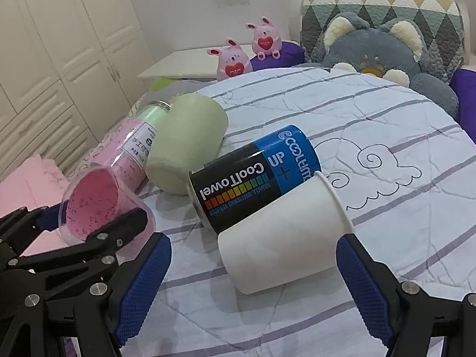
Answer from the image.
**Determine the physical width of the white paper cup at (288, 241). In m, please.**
0.057

